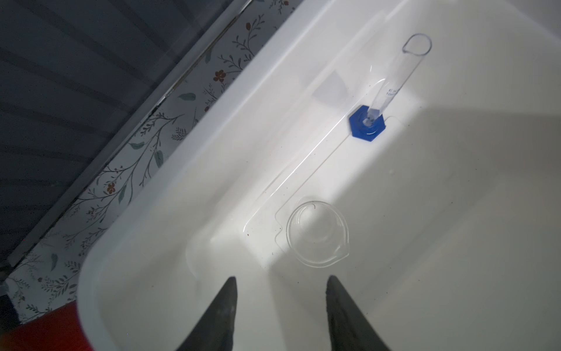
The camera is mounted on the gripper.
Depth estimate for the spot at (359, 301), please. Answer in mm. 242 mm from the camera.
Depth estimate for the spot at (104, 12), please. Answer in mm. 225 mm from the camera.
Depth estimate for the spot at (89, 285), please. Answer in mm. 107 mm from the camera.
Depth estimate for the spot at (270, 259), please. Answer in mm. 260 mm from the camera.
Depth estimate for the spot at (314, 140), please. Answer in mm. 259 mm from the camera.
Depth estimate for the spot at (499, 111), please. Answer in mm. 179 mm from the camera.
